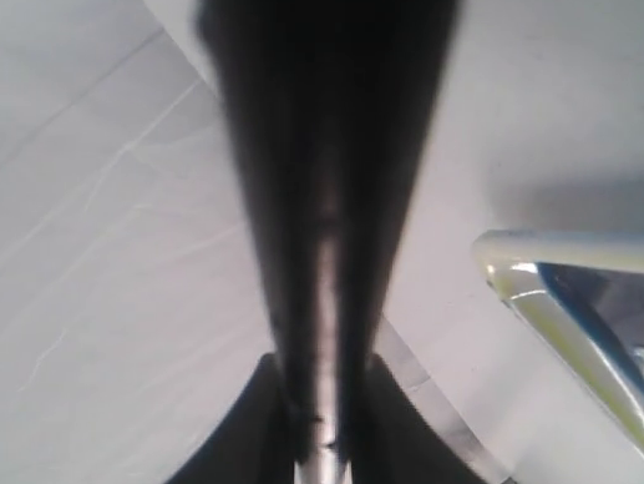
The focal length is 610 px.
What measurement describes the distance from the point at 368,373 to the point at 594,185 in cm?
6.0

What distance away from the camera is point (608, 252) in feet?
0.37

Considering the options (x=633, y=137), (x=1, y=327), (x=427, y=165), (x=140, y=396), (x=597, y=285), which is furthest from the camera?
(x=140, y=396)

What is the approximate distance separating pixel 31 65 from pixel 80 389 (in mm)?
303

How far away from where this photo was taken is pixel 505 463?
34.87 inches

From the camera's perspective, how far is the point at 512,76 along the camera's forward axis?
11.8 cm

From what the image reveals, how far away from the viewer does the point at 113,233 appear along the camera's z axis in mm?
529

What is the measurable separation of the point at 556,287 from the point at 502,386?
0.24 meters

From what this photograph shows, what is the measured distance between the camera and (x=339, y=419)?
106 millimetres

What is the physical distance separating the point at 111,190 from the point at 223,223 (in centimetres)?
11.5

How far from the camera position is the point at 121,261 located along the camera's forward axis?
0.55m

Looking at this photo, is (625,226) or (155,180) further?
(155,180)

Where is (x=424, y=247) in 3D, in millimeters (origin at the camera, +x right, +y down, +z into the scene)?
(47, 3, 283)

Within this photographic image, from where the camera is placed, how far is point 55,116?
0.46 m

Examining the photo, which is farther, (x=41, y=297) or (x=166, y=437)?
(x=166, y=437)

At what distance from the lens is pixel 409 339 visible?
2.143ft

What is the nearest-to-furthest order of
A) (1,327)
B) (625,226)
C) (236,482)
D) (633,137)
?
1. (236,482)
2. (633,137)
3. (625,226)
4. (1,327)

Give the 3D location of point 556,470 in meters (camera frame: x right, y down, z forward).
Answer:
(0.185, 0.181, 0.495)

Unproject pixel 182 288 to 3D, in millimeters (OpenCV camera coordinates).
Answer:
(-136, 46, 596)

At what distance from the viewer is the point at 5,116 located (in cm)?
44.1

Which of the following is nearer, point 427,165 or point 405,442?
point 405,442

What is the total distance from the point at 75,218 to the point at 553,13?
0.47m

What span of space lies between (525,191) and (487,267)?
32mm
